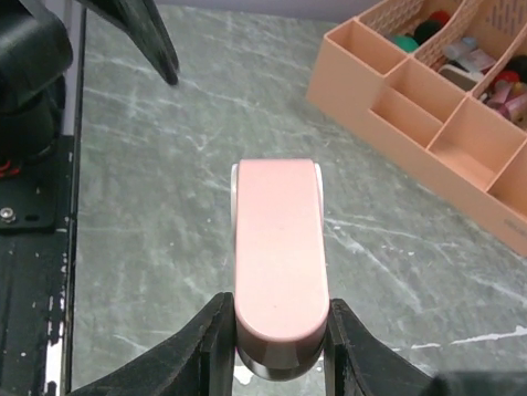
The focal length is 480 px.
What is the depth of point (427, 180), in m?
0.558
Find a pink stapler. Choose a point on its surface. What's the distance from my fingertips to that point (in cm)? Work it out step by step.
Where the fingertips would meet: at (282, 308), depth ≈ 14.9 cm
Pink stapler: at (281, 282), depth ≈ 11.5 cm
Forward = object depth - fingertip depth = 11.5 - 14.9 = -3.4 cm
Right of the fingertips ≈ 0.1 cm
Down from the fingertips ≈ -1.0 cm
Total distance = √(forward² + right² + down²) = √((-3.4)² + 0.1² + (-1.0)²) = 3.5 cm
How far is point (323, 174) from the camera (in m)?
0.534
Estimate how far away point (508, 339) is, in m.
0.475
